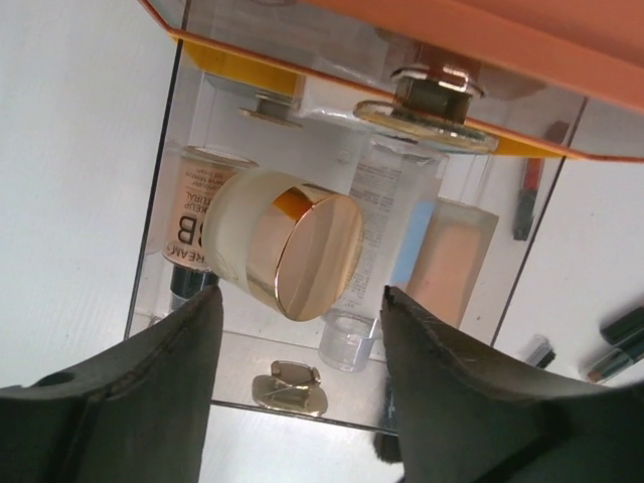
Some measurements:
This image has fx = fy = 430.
estimated depth of the spot at pixel column 128, row 89:
10.9 inches.
real distance the spot at pixel column 128, row 89 to the spot at pixel column 603, row 328:
16.1 inches.
viewer distance to the spot at pixel column 483, row 295:
13.5 inches.
proximity winner the spot at pixel column 325, row 412 vs the spot at pixel column 603, row 328:
The spot at pixel column 325, row 412.
the spot at pixel column 250, row 306/the spot at pixel column 233, row 231 closer to camera:
The spot at pixel column 233, row 231.
sensor-to-spot at pixel column 119, row 146 distance:
11.2 inches.
